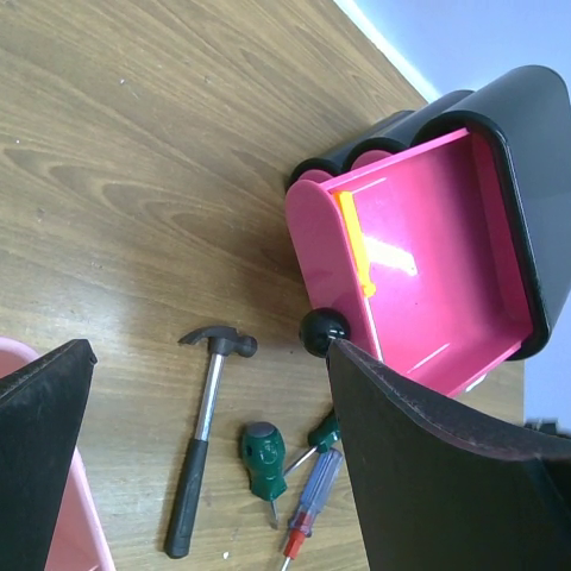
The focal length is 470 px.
Q: Left or right of the gripper: the stubby green screwdriver at (262, 445)?
A: Right.
Q: What distance separates the hammer at (225, 342) from the camera?
A: Somewhere near 35.3 cm.
Q: How much more must the gripper move forward for its fingers to be level with the stubby green screwdriver at (262, 445)?
A: About 5.7 cm along the axis.
